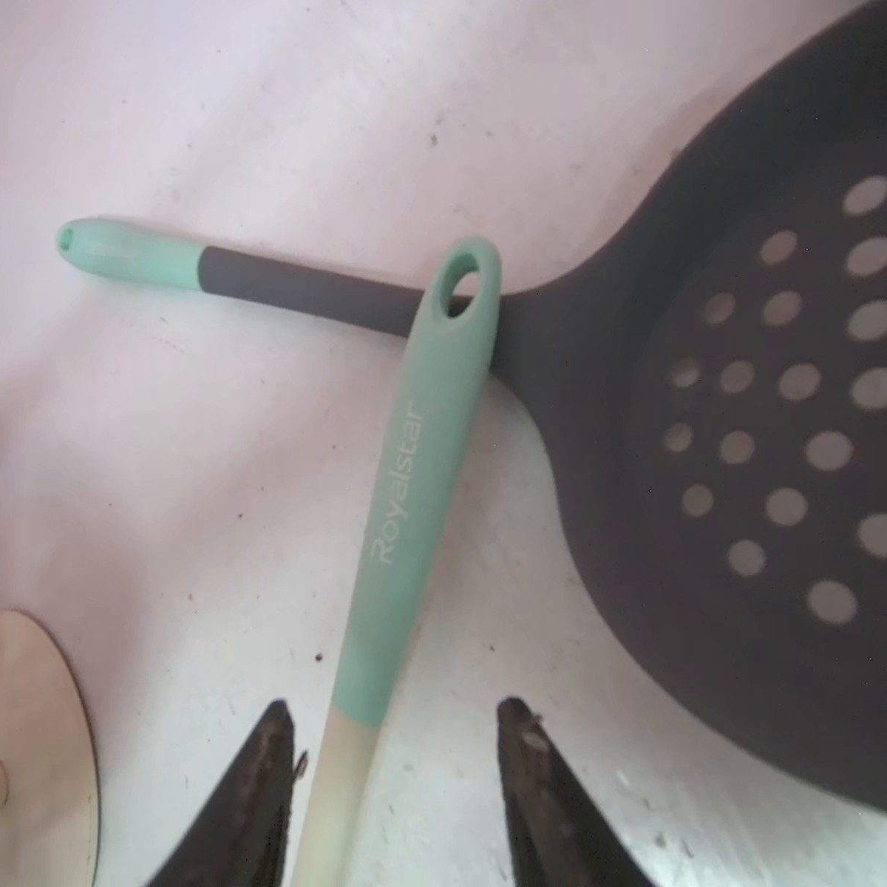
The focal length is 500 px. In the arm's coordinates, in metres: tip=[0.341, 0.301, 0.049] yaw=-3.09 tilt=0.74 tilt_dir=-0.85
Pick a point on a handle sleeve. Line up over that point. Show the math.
Handle sleeve: pixel (415, 476)
Where the gripper would land: (477, 659)
Offset right in the picture ≈ -0.005 m
Offset up in the picture ≈ 0.044 m
Picture right, in the arm's axes = (cos(yaw), sin(yaw)) = (cos(-3.09), sin(-3.09)) = (-0.999, -0.052)
Picture up, in the arm's axes = (-sin(yaw), cos(yaw)) = (0.052, -0.999)
Move = offset right × picture right + offset up × picture up = -0.005 × (-0.999, -0.052) + 0.044 × (0.052, -0.999) = (0.007, -0.044) m
New position = tip + move = (0.341, 0.301) + (0.007, -0.044) = (0.348, 0.257) m
Length of the move = √(0.007² + (-0.044)²) = 0.045 m
Lined up already (within 0.02 m)? 0.045 ≥ 0.02, so no
